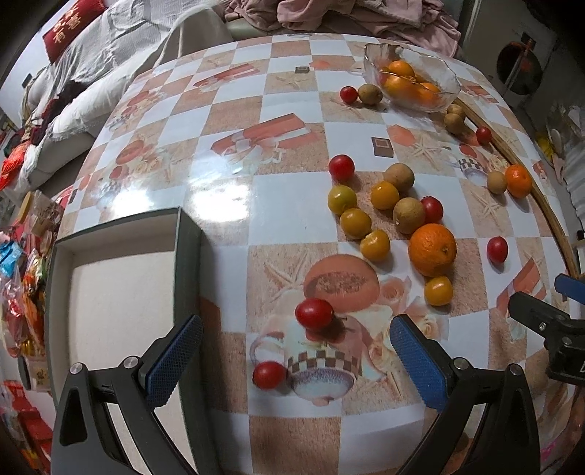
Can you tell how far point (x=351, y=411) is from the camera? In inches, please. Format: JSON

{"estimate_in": 4.9}

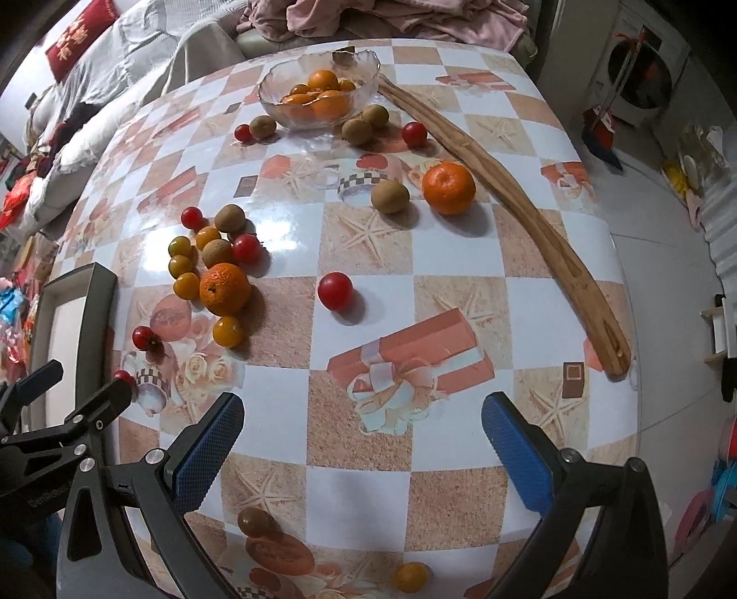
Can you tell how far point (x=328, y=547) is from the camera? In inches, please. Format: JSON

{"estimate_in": 5.7}

